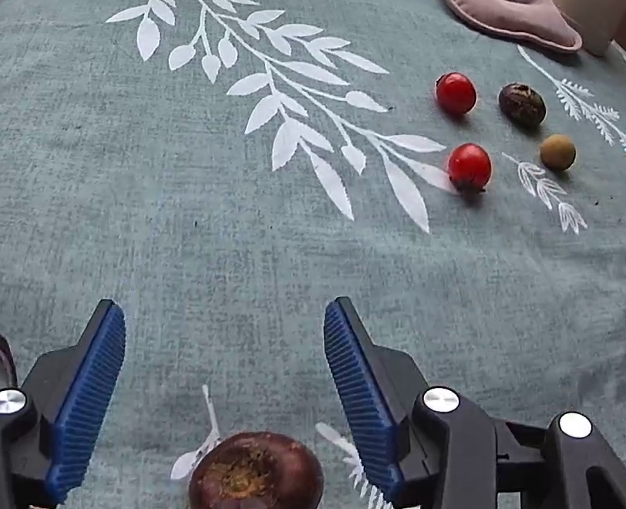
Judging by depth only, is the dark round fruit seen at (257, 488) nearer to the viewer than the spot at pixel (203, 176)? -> yes
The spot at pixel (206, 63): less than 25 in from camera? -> yes
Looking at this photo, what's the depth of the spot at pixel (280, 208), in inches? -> around 9.1 in
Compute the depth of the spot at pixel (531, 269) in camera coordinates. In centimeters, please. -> around 24.6 cm
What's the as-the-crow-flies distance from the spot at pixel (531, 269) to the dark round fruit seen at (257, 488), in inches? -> around 7.4 in
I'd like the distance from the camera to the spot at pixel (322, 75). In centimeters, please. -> around 30.8 cm
